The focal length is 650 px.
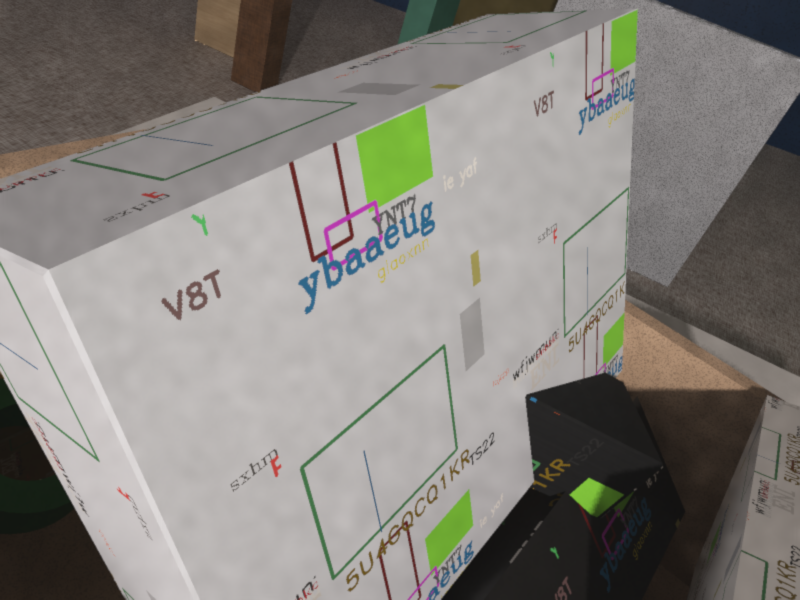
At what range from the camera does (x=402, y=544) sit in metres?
0.176

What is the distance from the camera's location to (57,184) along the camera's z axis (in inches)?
4.89

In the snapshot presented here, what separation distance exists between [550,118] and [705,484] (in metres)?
0.219

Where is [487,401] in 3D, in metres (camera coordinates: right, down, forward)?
(0.026, 0.031, 0.195)

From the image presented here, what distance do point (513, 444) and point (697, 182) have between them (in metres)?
1.743

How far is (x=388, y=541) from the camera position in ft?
0.559

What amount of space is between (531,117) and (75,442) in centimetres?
13.5

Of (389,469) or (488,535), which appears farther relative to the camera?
(488,535)

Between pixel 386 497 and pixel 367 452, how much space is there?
18 mm

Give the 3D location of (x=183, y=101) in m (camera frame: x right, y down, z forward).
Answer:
(-0.658, -0.603, 1.966)

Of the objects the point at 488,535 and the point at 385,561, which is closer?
the point at 385,561

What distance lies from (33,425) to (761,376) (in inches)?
21.06

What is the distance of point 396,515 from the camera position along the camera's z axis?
0.170 metres

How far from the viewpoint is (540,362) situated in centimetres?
21.8

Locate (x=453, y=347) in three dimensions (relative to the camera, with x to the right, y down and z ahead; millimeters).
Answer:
(14, 13, 173)

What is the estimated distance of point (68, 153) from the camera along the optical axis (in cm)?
28.0

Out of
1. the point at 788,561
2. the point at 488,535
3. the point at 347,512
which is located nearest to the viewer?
the point at 347,512

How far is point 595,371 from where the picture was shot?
0.854 feet

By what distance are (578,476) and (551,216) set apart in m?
0.099

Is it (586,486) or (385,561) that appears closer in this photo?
(385,561)

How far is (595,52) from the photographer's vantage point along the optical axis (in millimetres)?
197

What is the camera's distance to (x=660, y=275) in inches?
75.00

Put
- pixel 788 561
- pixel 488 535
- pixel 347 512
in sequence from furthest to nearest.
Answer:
pixel 488 535 > pixel 788 561 > pixel 347 512
